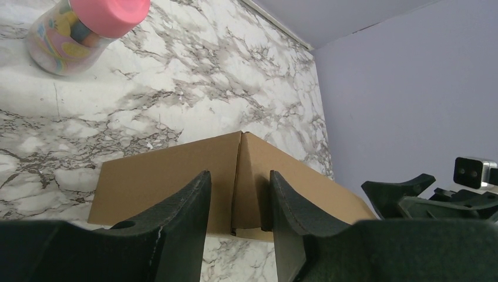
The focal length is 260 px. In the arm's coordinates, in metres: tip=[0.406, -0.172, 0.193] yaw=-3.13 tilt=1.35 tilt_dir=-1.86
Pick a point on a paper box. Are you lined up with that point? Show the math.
Paper box: at (164, 176)
Going straight down, the gripper lands at: (239, 176)
Gap right in the picture ≈ -0.005 m
Gap up in the picture ≈ 0.007 m
Picture right, in the arm's axes = (cos(yaw), sin(yaw)) = (cos(-3.13), sin(-3.13)) = (-1.000, -0.012)
Picture up, in the arm's axes = (-sin(yaw), cos(yaw)) = (0.012, -1.000)
Move = gap right × picture right + gap up × picture up = -0.005 × (-1.000, -0.012) + 0.007 × (0.012, -1.000) = (0.005, -0.007) m
Goal = tip + move = (0.406, -0.172) + (0.005, -0.007) = (0.411, -0.179) m
Length of the move = √(0.005² + (-0.007)²) = 0.009 m
Lined up (within 0.02 m)? 0.009 < 0.02, so yes
